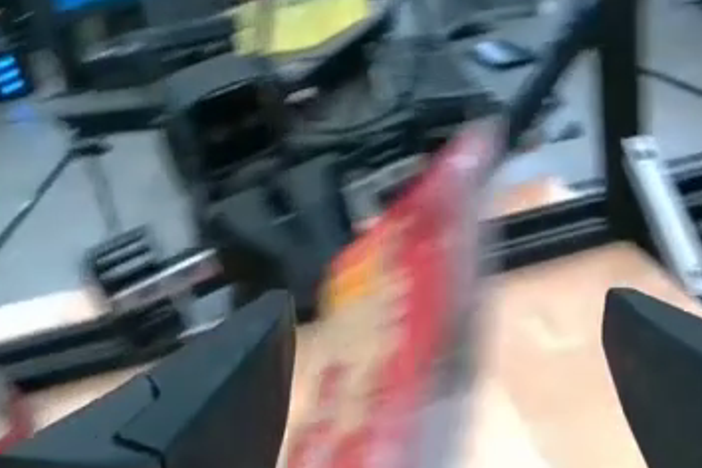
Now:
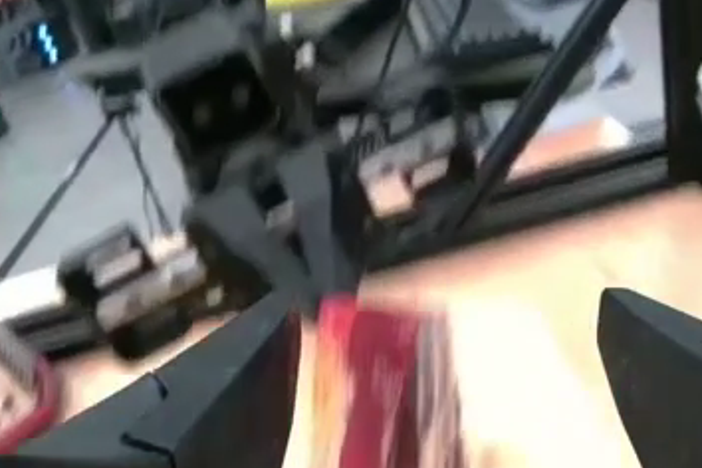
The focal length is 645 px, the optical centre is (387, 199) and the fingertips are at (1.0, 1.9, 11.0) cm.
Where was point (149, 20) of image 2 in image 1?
[153, 63]
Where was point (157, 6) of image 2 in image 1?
[162, 50]
